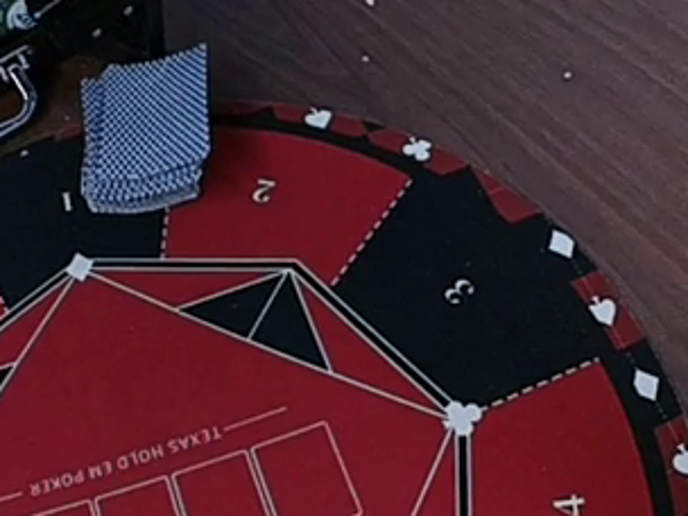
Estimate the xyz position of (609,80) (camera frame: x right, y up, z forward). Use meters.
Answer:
(0.161, 0.106, 0.437)

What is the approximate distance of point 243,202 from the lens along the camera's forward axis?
0.40 m

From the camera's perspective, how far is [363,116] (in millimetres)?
431

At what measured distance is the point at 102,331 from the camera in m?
0.36

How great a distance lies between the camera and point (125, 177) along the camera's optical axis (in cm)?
38.3

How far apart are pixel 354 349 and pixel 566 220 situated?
130 millimetres

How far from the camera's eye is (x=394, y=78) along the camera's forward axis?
44.6cm

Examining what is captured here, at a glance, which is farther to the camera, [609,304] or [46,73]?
[46,73]

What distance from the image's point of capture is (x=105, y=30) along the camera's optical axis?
1.298 feet

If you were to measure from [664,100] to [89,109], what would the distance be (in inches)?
13.16

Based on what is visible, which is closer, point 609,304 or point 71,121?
point 609,304

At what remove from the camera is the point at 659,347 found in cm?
34.6

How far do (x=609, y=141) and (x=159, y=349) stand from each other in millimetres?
266

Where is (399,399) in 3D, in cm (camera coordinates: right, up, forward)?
(2.5, -6.3, 34.0)

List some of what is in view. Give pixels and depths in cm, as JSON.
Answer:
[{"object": "mat", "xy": [222, 419], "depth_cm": 33.9}]

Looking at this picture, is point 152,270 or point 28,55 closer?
point 152,270

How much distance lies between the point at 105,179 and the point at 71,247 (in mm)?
43

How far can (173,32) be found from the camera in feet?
1.57
